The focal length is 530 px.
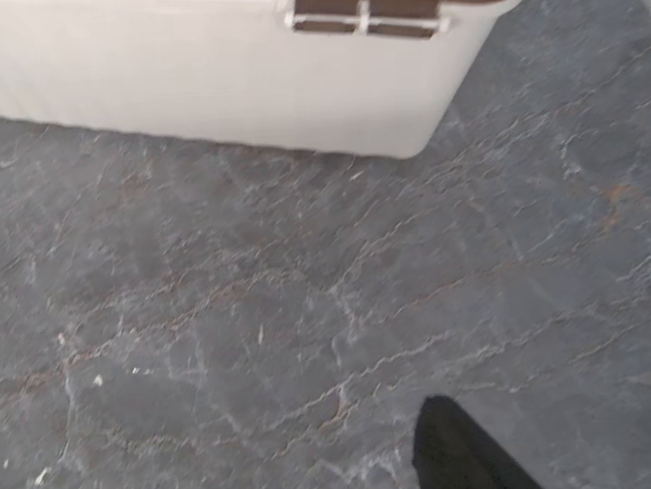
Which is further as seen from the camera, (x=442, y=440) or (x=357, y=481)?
(x=357, y=481)

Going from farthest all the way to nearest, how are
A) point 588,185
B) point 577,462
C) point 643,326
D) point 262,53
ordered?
point 588,185 > point 643,326 > point 577,462 > point 262,53

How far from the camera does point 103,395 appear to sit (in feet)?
0.884

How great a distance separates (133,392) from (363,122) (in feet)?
0.572

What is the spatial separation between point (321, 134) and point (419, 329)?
0.103 m

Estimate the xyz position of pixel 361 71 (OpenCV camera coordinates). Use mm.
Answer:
(15, -71, 239)

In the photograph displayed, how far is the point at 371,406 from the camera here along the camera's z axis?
0.283 metres

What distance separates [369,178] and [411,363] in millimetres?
94

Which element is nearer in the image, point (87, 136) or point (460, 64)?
point (460, 64)

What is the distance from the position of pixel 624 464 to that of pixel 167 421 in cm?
19.9

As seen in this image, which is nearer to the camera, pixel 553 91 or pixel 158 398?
pixel 158 398

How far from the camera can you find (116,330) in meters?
0.280

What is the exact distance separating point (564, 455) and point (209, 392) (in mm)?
157

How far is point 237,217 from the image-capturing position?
1.008ft

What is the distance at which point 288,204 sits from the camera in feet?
1.026

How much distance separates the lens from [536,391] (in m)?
0.292

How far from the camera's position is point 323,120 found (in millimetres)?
281

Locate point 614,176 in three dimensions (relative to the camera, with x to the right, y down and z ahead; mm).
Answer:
(146, -38, 332)

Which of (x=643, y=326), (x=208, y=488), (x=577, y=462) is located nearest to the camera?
(x=208, y=488)

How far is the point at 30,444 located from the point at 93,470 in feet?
0.116

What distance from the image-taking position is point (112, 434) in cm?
26.5

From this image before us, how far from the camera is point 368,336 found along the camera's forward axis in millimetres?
293

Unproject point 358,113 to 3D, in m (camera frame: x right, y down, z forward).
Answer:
(0.014, -0.062, 0.273)
